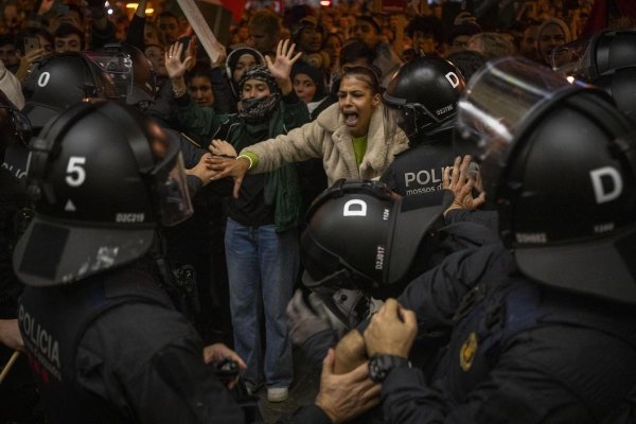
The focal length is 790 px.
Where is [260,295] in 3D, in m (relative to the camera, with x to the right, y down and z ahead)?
(-0.42, 0.61, 5.79)

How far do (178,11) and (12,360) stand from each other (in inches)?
197

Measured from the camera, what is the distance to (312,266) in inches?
112

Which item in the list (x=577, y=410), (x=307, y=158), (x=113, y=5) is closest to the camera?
(x=577, y=410)

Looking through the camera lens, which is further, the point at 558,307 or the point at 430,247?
the point at 430,247

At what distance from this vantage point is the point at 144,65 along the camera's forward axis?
5.27 meters

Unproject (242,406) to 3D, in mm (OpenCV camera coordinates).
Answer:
(-220, 564, 2295)

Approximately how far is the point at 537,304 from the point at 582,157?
1.28 feet

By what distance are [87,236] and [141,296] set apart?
0.22m

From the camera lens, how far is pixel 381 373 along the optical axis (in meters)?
2.21

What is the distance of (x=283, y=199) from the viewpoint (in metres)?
5.50

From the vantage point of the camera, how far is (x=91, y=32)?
27.2ft

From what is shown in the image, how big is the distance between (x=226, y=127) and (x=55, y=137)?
3766 mm

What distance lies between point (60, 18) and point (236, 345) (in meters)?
4.48

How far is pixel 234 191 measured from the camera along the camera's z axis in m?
4.23

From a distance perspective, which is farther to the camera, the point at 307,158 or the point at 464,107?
the point at 307,158

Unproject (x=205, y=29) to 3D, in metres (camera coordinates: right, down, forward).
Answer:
(-0.89, -1.44, 6.24)

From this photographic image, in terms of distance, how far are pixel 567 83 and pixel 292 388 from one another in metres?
4.02

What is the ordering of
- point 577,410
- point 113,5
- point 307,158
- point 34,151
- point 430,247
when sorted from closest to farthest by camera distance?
1. point 577,410
2. point 34,151
3. point 430,247
4. point 307,158
5. point 113,5

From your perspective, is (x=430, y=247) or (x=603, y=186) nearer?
(x=603, y=186)

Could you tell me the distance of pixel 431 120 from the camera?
14.3ft

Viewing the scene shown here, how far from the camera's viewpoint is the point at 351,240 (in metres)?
2.73

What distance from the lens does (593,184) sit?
197 centimetres
